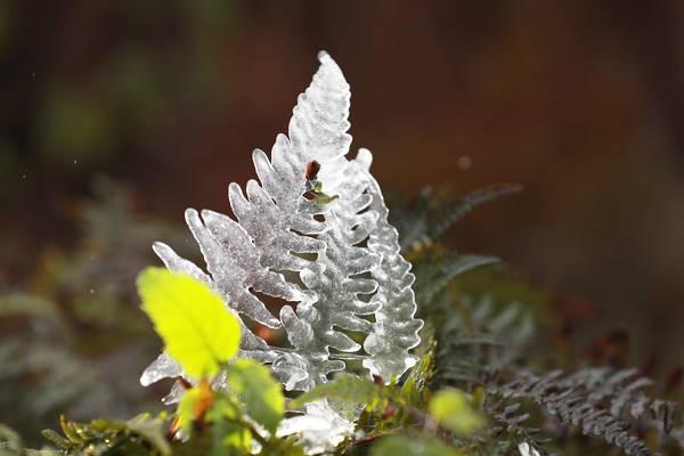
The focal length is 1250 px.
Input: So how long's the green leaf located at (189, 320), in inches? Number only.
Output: 1.1
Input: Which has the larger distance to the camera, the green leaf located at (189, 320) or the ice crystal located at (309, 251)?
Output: ice crystal
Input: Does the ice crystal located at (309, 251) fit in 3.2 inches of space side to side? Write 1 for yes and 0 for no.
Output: 1
